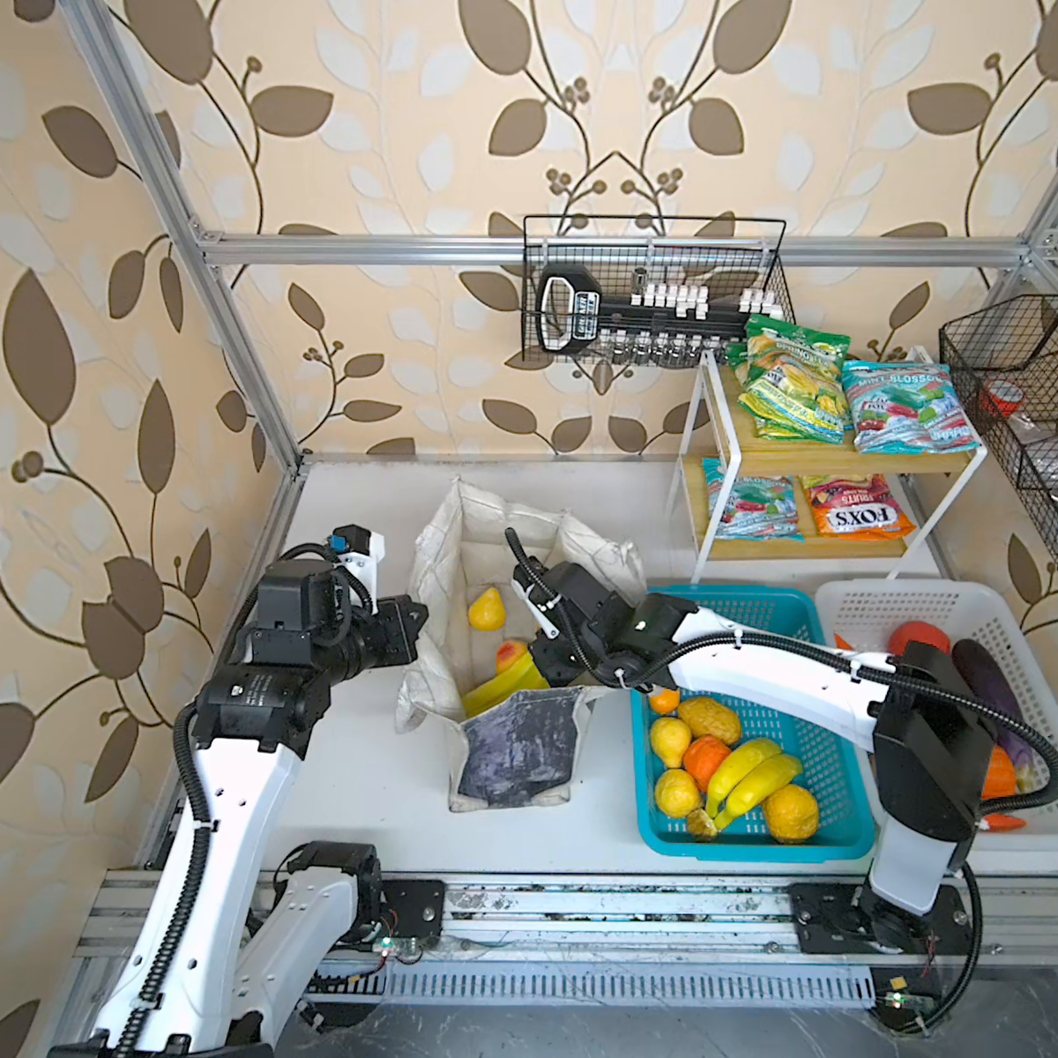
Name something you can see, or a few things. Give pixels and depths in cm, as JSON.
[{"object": "teal candy bag", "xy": [900, 408], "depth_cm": 76.7}, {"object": "black white tool set", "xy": [574, 311], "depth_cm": 85.0}, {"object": "plastic bottle red cap", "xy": [1000, 398], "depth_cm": 82.4}, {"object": "yellow pear", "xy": [669, 736], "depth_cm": 84.6}, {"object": "white wooden two-tier shelf", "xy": [881, 458], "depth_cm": 75.7}, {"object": "linear rail base", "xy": [520, 941], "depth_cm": 74.1}]
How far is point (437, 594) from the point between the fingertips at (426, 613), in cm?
4.7
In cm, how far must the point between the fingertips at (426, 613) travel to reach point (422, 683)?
8.6
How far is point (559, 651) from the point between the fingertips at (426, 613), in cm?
15.9
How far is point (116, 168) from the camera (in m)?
0.801
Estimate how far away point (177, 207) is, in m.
0.877
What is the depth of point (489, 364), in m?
1.104
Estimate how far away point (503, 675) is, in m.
0.864
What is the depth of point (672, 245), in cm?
91.5
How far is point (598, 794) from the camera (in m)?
0.847
